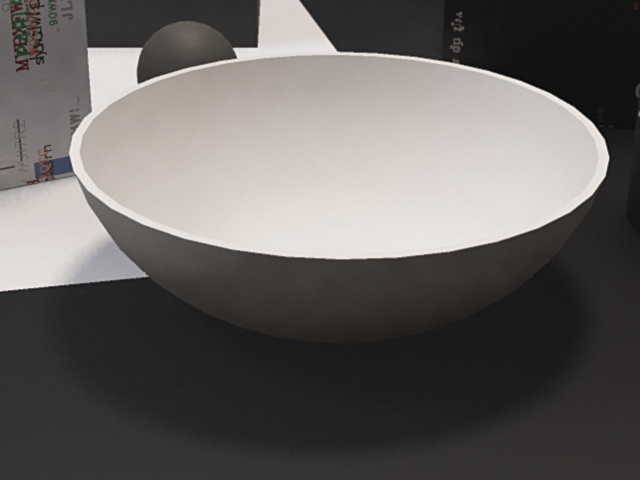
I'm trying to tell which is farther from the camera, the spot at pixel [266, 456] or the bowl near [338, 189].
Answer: the bowl near [338, 189]
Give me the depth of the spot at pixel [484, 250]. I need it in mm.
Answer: 362 millimeters
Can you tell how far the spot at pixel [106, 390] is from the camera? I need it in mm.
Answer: 391 millimeters
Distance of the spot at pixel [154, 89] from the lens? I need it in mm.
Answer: 470 millimeters
